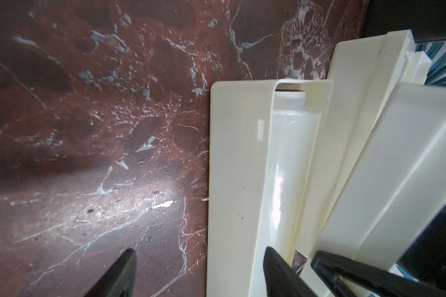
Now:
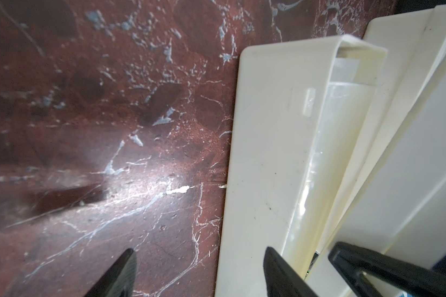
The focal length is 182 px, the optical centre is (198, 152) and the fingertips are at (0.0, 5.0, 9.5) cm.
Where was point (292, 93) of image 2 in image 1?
[249, 122]
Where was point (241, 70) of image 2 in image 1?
[211, 101]
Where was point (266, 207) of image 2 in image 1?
[239, 217]
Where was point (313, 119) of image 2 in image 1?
[265, 144]
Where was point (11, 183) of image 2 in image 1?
[20, 206]
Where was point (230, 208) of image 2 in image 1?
[212, 219]
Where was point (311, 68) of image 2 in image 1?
[258, 104]
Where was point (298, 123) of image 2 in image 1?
[255, 146]
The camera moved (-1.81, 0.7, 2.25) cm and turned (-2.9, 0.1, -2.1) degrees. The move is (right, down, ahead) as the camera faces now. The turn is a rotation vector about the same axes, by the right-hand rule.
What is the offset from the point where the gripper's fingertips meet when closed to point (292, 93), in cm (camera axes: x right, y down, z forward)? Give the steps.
Match in image 1: (249, 122)
Lens distortion: small
Without the rotation = (249, 122) rotated by (2.9, -0.1, 2.1) degrees = (250, 114)
Shift in x = 250 - 292 = -42 px
Pixels from centre = 250 - 198 = 52 px
Depth = (focal length × move right - pixels from centre × move ahead) / shift = (182 × (-1.81) - 52 × 2.25) / (-42) = (-329.42 - 117) / (-42) = -446.42 / (-42) = 10.6 cm
Right of the camera = (x - centre x) × depth / focal length = (292 - 198) × 10.6 / 182 = 5.5 cm
Down from the camera = (y - centre y) × depth / focal length = (93 - 152) × 10.6 / 182 = -3.4 cm
Offset = (right, down, depth) - fingertips = (5.5, -3.4, 10.6) - (0.0, 5.0, 9.5) = (5.5, -8.4, 1.1) cm
Between the fingers? no
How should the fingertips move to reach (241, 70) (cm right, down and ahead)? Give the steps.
Match in image 1: (211, 101)
Lens distortion: small
Without the rotation = (211, 101) rotated by (2.9, -0.1, 2.1) degrees = (213, 91)
Shift in x = 213 - 241 = -28 px
Pixels from centre = 213 - 198 = 15 px
Depth = (focal length × move right - pixels from centre × move ahead) / shift = (182 × (-1.81) - 15 × 2.25) / (-28) = (-329.42 - 33.75) / (-28) = -363.17 / (-28) = 13.0 cm
Right of the camera ≈ 3.1 cm
Down from the camera ≈ -5.5 cm
Offset = (right, down, depth) - fingertips = (3.1, -5.5, 13.0) - (0.0, 5.0, 9.5) = (3.1, -10.5, 3.5) cm
Between the fingers? no
